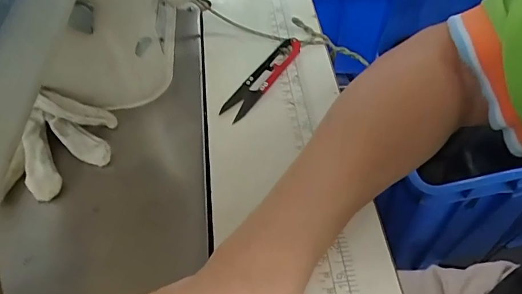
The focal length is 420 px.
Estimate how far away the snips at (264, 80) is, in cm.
38.0
